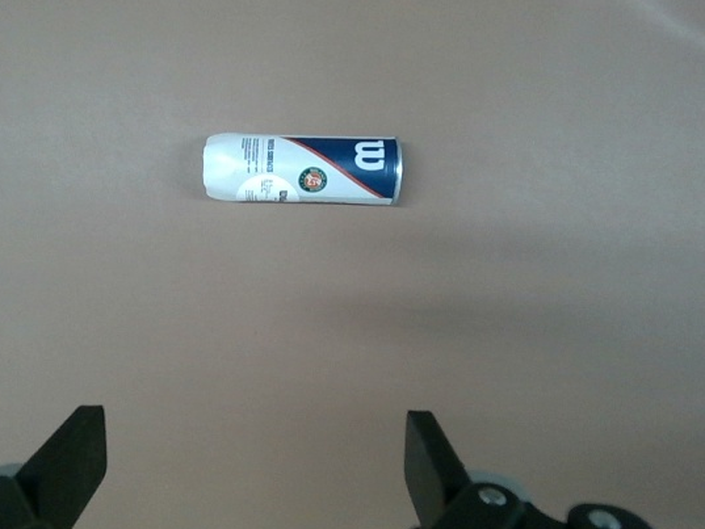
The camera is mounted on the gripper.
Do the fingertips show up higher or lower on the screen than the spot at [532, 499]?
higher
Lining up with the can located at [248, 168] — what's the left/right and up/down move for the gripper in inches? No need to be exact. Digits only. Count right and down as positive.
-1, -4
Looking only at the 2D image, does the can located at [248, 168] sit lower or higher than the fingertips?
higher
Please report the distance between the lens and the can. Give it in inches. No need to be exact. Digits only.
21
